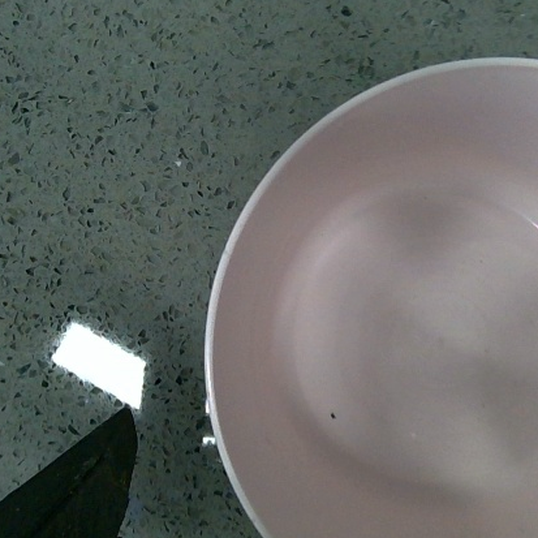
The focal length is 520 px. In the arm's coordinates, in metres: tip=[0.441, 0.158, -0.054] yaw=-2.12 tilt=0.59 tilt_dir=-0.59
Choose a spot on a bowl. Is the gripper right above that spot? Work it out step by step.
Bowl: at (472, 259)
Spot straight below the gripper: (321, 398)
Error right in the image ~ 0.042 m
Error up in the image ~ 0.039 m
Image right, in the arm's axes = (cos(yaw), sin(yaw)) = (cos(-2.12), sin(-2.12)) = (-0.522, -0.853)
Image up, in the arm's axes = (-sin(yaw), cos(yaw)) = (0.853, -0.522)
Move = error right * image right + error up * image up = 0.042 * (-0.522, -0.853) + 0.039 * (0.853, -0.522) = (0.011, -0.056) m
Goal = tip + move = (0.441, 0.158) + (0.011, -0.056) = (0.452, 0.102) m
Length of the move = sqrt(0.011**2 + (-0.056)**2) = 0.057 m
Lined up (within 0.02 m)? 0.057 >= 0.02, so no
